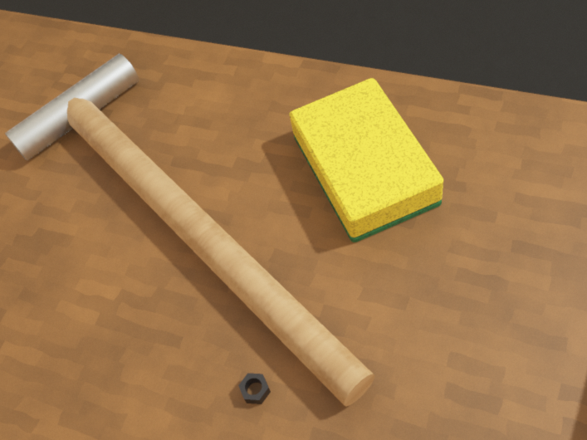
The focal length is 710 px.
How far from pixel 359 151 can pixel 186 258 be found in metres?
0.139

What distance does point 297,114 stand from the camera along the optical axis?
0.502m

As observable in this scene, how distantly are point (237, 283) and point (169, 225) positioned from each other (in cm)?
7.3

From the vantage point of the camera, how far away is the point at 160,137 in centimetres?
54.8

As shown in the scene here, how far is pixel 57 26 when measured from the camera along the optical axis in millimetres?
635

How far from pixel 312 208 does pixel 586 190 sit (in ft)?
0.598

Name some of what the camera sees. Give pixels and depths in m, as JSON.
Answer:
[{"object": "hammer", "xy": [191, 223], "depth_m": 0.471}, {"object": "sponge", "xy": [366, 159], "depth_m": 0.473}, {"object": "nut", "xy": [250, 381], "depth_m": 0.429}]

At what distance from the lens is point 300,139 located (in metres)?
0.501

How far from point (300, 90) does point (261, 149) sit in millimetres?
63

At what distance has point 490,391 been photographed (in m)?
0.412

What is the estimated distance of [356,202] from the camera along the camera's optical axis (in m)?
0.457

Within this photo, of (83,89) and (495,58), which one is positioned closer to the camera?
(83,89)

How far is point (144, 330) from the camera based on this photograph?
46.2cm

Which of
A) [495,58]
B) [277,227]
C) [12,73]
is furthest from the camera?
[495,58]

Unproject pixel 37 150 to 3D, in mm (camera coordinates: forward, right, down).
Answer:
(546, -199, -54)

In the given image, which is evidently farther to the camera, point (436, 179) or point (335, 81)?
point (335, 81)

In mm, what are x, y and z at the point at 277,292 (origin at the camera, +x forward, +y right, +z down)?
(437, -10, 45)

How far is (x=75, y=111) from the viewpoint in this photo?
1.776 ft
